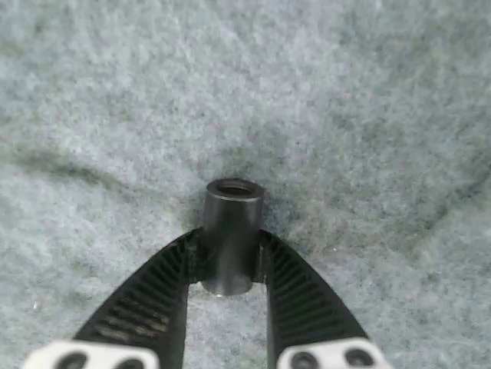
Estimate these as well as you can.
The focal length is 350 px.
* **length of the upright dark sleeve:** 39 mm
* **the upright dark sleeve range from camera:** 107 mm
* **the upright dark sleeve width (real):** 17 mm
